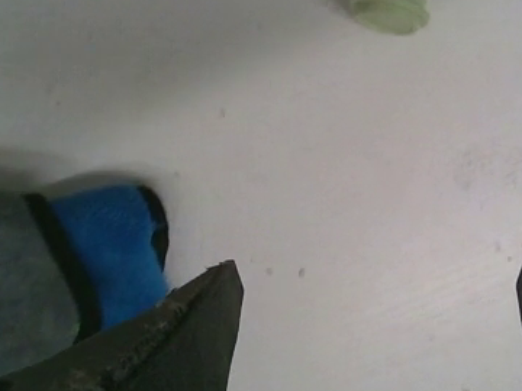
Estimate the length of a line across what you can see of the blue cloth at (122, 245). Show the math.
Real size ≈ 4.1 cm
Edge pixels: (82, 263), (168, 227)
Apparent size = √((168 - 82)² + (263 - 227)²) = 93 px
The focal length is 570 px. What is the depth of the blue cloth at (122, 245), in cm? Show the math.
Distance from the camera = focal length · real size / apparent size = 570 · 4.1 / 93 = 25.1 cm
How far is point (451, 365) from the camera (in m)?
0.313
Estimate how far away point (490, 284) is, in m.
0.302
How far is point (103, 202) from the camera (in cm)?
26.7
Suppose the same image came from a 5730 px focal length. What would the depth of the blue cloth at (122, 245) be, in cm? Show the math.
Distance from the camera = focal length · real size / apparent size = 5730 · 4.1 / 93 = 252.6 cm
